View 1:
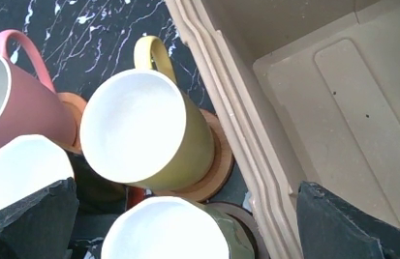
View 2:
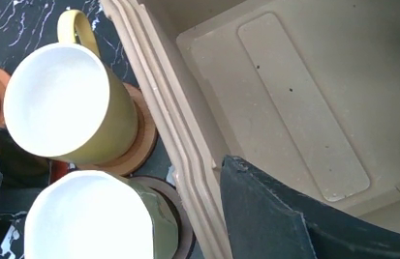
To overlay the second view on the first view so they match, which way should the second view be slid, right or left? right
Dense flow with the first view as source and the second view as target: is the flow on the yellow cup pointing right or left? left
